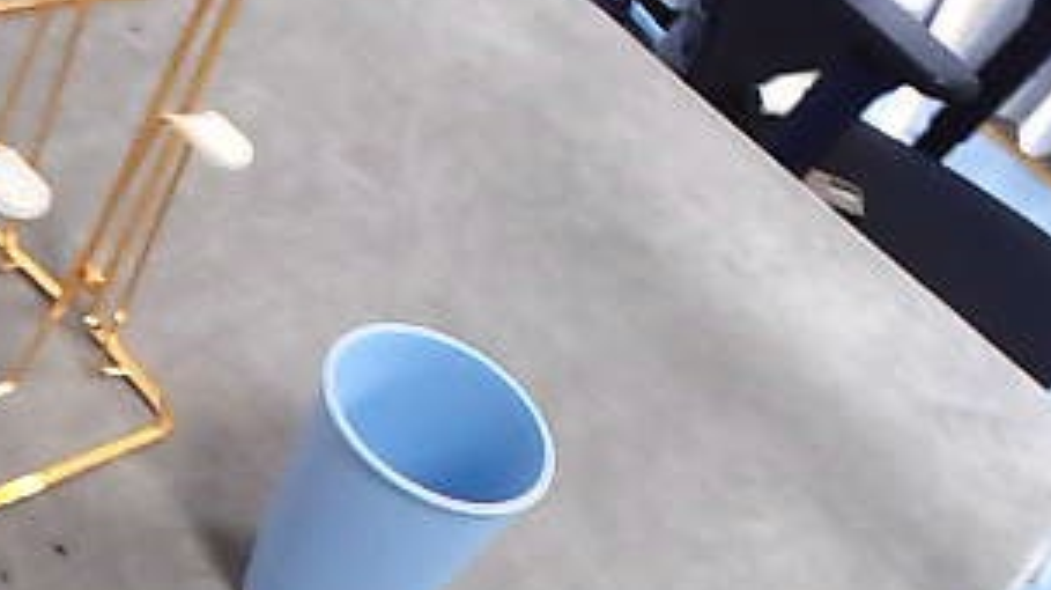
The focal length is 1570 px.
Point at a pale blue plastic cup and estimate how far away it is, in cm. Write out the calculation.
Pixel: (397, 522)
Edges: (305, 420), (453, 576)
Span in pixels = sqrt((453 - 305)^2 + (576 - 420)^2) = 215 px
True span: about 7.1 cm
Distance from the camera = focal length * true span / span in pixels = 1570 * 7.1 / 215 = 51.8 cm
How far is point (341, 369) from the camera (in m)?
0.514
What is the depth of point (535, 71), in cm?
94.3
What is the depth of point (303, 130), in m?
0.793
